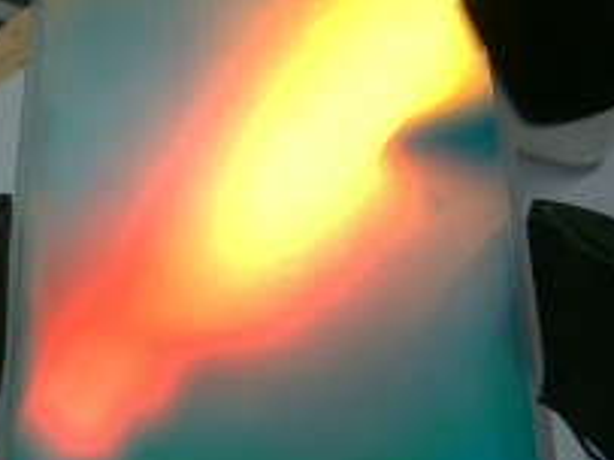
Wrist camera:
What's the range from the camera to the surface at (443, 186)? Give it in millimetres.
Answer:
around 90 millimetres
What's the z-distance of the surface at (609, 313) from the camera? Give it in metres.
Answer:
around 0.078 metres
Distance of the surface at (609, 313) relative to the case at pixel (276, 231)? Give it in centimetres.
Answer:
around 3.8 centimetres
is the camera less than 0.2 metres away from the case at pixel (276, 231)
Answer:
yep
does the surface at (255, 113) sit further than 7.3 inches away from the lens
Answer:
nope
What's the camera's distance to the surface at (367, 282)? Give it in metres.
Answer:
around 0.084 metres
